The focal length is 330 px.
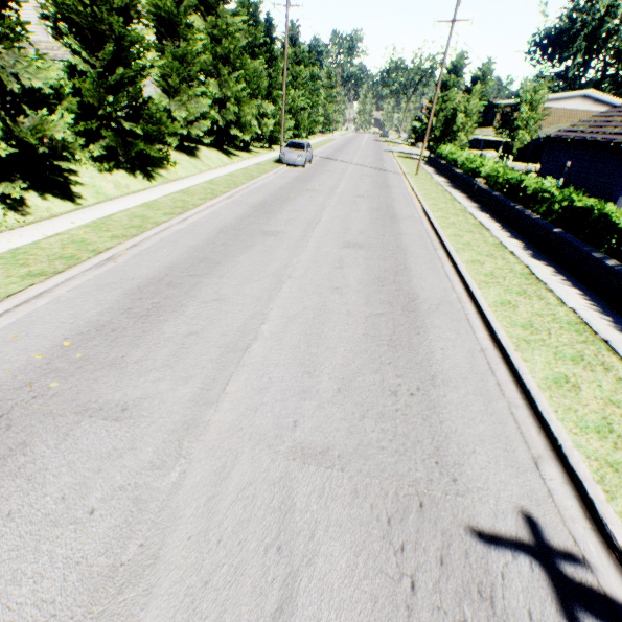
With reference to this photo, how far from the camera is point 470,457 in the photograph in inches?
161

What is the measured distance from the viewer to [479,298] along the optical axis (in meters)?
7.81

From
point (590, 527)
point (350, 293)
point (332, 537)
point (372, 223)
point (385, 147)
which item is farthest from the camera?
point (385, 147)

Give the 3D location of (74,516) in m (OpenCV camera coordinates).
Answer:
(-2.20, 1.92, 3.03)

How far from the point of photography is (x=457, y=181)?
24.0m

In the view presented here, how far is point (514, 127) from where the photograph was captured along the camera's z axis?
3334 cm

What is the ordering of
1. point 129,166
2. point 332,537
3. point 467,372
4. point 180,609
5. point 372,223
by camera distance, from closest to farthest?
point 180,609 → point 332,537 → point 467,372 → point 372,223 → point 129,166

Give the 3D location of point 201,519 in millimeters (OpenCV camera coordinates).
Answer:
(-1049, 1984, 3130)

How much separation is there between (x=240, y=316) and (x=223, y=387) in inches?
76.5

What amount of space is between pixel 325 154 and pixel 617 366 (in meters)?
35.1

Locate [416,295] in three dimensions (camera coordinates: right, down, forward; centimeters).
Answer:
(246, -36, 790)

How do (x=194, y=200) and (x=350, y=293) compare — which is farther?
(x=194, y=200)

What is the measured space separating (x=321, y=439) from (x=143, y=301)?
4534mm

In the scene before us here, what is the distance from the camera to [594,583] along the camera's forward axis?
3.03 meters

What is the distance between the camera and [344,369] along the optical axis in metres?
5.28

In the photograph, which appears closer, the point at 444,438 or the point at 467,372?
the point at 444,438

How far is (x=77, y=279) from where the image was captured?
23.1 ft

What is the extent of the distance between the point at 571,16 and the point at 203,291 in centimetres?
8773

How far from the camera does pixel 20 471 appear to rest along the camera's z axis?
334 centimetres

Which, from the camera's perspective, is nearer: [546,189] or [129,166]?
[546,189]

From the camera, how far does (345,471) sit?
12.2ft

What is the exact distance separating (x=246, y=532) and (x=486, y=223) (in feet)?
49.4

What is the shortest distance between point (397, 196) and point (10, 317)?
17.6m
